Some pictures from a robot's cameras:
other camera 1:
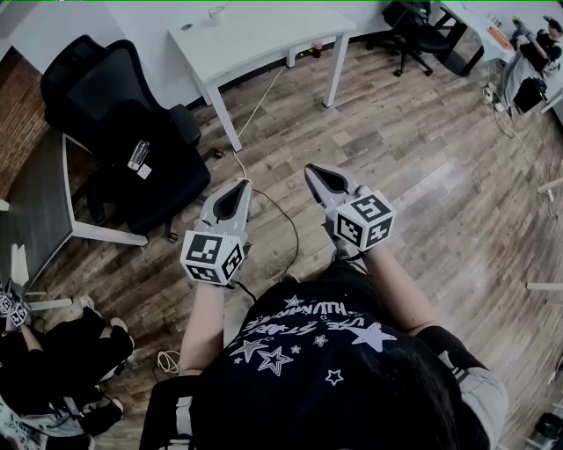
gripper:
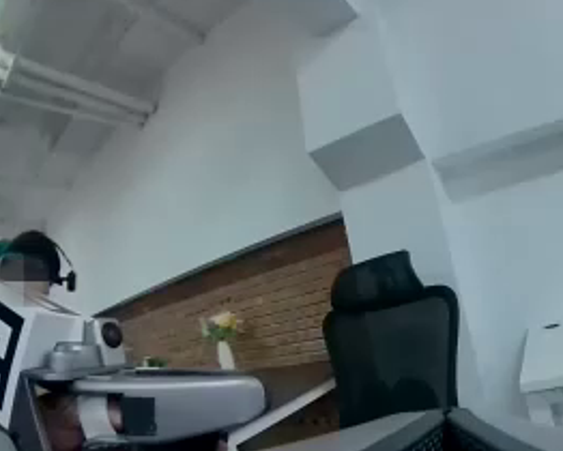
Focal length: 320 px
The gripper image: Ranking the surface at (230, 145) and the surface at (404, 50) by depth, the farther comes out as the surface at (230, 145).
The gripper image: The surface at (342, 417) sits 102 centimetres from the camera.
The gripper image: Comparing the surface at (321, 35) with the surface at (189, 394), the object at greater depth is the surface at (321, 35).
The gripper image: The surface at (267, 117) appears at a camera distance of 189 centimetres.
